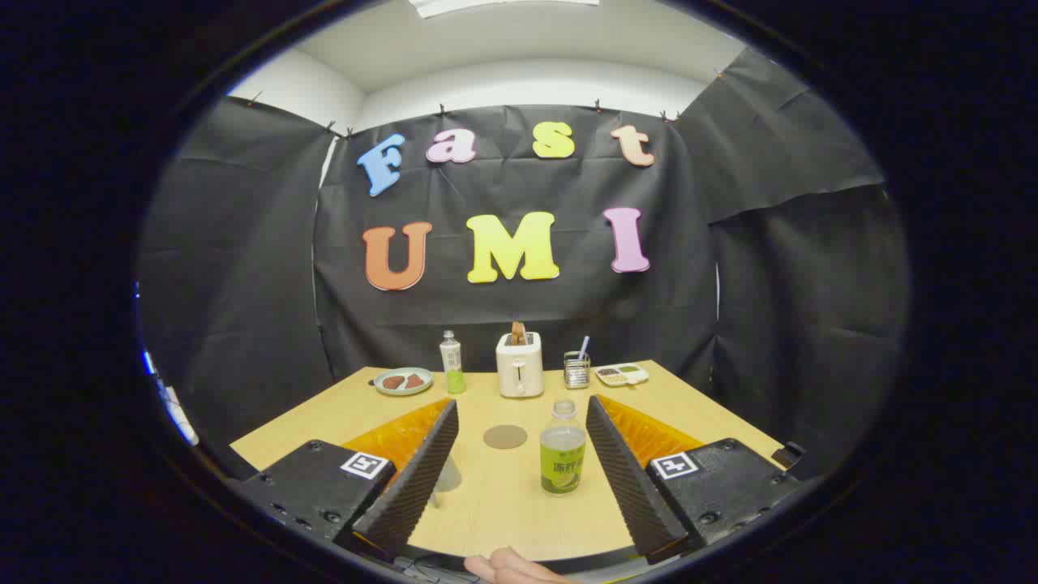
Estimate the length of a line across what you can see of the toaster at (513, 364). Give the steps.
Real span ≈ 12.0 cm
Opposite edges: (497, 366), (542, 363)
Span in the image = √((542 - 497)² + (366 - 363)²) = 45 px
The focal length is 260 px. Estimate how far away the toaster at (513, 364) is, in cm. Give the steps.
Distance from the camera = focal length · real span / span in the image = 260 · 12.0 / 45 = 69.3 cm
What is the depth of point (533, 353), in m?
0.677
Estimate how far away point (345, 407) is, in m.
0.530
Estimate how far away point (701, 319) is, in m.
0.929
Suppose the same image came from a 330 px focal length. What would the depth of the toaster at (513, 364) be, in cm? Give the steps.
Distance from the camera = focal length · real span / span in the image = 330 · 12.0 / 45 = 88.0 cm
